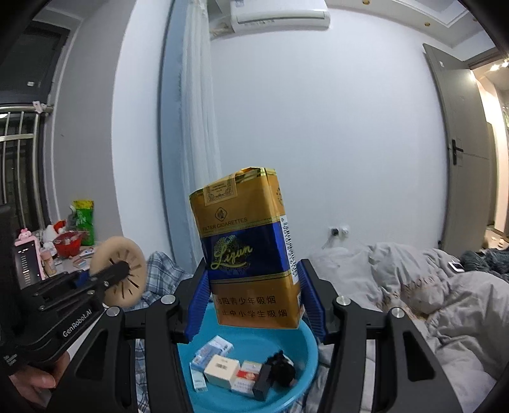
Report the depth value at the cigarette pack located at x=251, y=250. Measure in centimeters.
9.4 cm

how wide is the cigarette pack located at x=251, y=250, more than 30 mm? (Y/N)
Y

